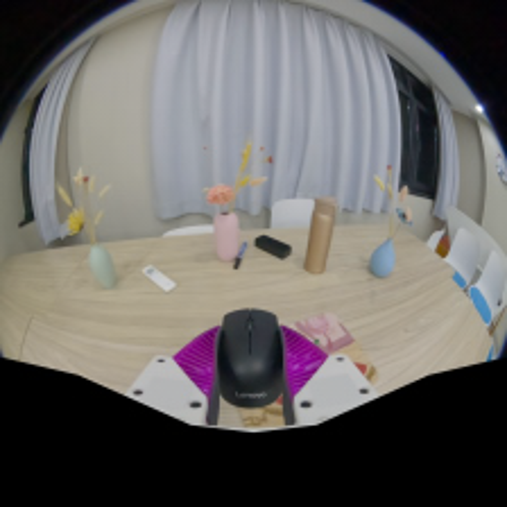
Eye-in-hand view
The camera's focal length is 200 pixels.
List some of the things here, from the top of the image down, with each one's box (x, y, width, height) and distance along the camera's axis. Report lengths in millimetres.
- artificial flower: [206, 183, 29, 23]; 454 mm
- brown cylindrical bottle: [303, 197, 34, 77]; 456 mm
- white chair: [269, 199, 46, 30]; 1138 mm
- pink vase: [215, 213, 25, 47]; 532 mm
- blue vase: [369, 238, 27, 40]; 492 mm
- light green vase: [88, 244, 27, 46]; 401 mm
- white remote control: [143, 265, 34, 27]; 515 mm

